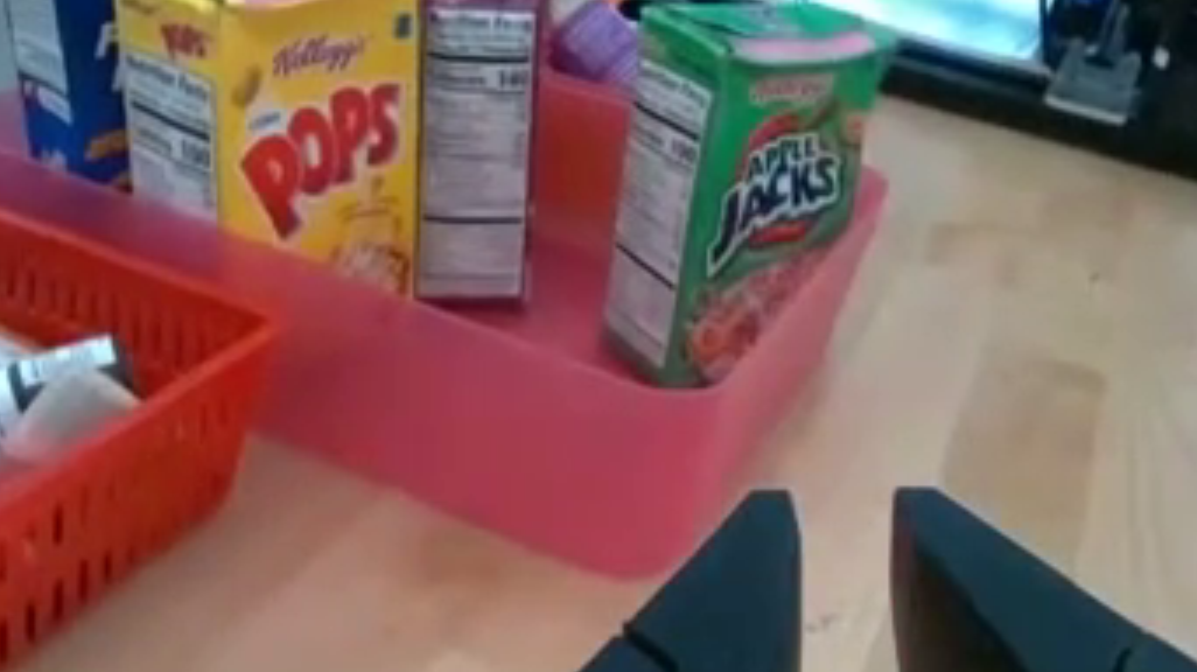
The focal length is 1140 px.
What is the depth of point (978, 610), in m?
0.078
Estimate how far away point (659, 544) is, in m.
0.301
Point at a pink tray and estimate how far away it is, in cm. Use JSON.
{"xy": [477, 407], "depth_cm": 29.0}
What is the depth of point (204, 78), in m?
0.285
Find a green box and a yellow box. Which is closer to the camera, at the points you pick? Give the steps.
Green box: pixel (764, 71), depth: about 33.2 cm
Yellow box: pixel (267, 36), depth: about 29.3 cm
Compare the depths: 29.3 < 33.2
Closer to the camera: yellow box
